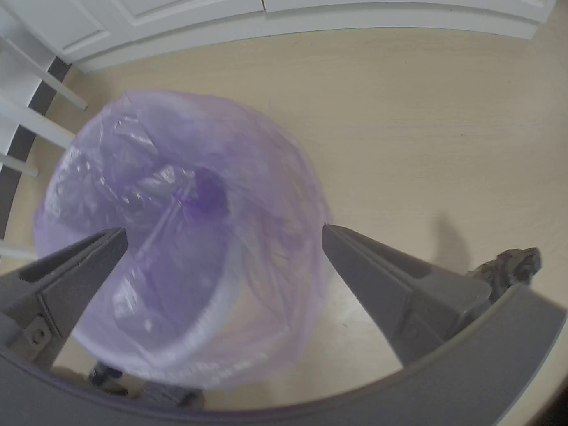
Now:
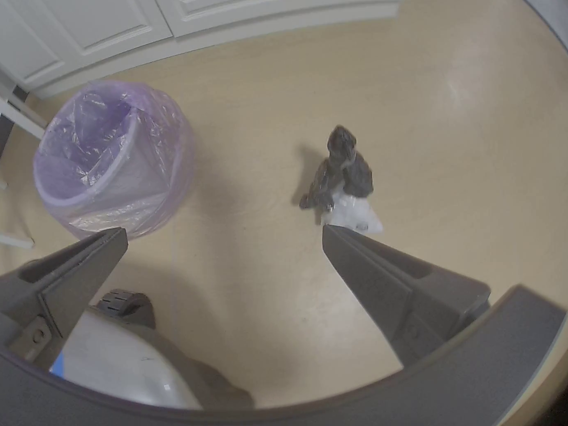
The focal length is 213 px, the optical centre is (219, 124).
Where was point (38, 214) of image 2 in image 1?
hidden
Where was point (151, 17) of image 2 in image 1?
out of view
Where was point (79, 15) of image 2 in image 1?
out of view
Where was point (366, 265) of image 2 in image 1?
on the gripper
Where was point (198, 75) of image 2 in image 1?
[297, 73]
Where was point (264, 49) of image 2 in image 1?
[392, 51]
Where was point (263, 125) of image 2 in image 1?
[395, 176]
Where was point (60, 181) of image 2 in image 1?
hidden
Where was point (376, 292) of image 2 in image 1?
on the gripper
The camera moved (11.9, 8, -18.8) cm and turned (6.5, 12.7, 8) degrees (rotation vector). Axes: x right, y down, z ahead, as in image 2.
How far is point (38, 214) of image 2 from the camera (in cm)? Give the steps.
In image 1: hidden, so can't triangulate
Depth ≈ 52.5 cm
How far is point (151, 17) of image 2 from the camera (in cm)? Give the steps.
In image 1: out of view, so can't triangulate
Depth ≈ 59.4 cm
